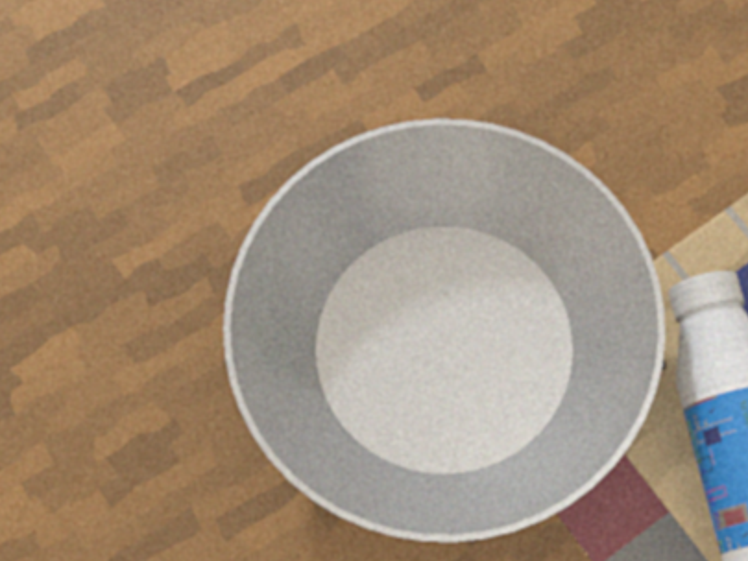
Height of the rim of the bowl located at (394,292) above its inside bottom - 4.1 centimeters
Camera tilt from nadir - 19°
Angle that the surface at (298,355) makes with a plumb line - 38°
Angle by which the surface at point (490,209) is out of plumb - 38°
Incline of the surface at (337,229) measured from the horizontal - 52°
